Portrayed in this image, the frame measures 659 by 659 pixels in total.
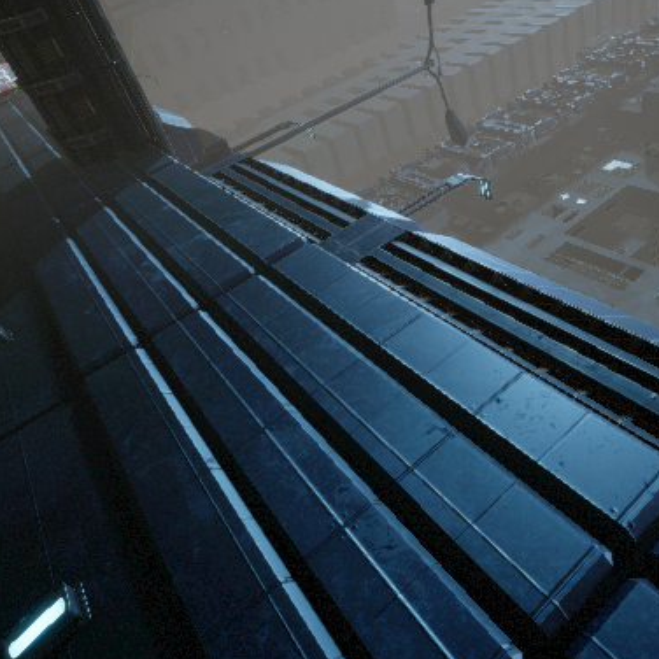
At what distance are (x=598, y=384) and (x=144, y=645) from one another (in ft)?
15.3

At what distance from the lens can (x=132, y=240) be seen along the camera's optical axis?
10.3 m

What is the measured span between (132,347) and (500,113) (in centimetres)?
3691

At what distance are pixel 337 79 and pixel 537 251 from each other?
142 ft

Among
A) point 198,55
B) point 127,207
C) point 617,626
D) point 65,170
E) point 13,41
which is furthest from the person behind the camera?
point 198,55

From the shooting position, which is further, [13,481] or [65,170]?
[65,170]

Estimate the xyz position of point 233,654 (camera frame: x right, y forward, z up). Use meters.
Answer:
(-0.66, 4.34, -2.32)

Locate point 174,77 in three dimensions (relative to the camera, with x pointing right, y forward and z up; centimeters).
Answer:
(-1910, 7016, 3166)

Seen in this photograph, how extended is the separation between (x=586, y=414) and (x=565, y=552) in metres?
1.26

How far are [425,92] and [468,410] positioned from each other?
55488 millimetres

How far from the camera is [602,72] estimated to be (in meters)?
40.6

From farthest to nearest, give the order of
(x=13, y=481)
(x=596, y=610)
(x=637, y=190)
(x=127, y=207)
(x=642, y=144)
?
(x=642, y=144) → (x=637, y=190) → (x=127, y=207) → (x=13, y=481) → (x=596, y=610)

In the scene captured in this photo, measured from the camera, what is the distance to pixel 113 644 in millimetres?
4970

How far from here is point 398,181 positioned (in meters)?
34.6

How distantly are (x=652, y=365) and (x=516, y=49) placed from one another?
2438 inches

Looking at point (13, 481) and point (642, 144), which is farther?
point (642, 144)

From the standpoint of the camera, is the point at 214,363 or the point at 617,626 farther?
the point at 214,363

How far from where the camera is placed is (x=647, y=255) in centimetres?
2987

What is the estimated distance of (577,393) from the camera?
5.51 m

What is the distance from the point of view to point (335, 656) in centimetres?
413

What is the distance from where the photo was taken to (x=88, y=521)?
603 cm

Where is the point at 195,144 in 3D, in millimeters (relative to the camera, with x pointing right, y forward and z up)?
(-4482, 19228, 6366)

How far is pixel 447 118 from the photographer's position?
83.1 feet
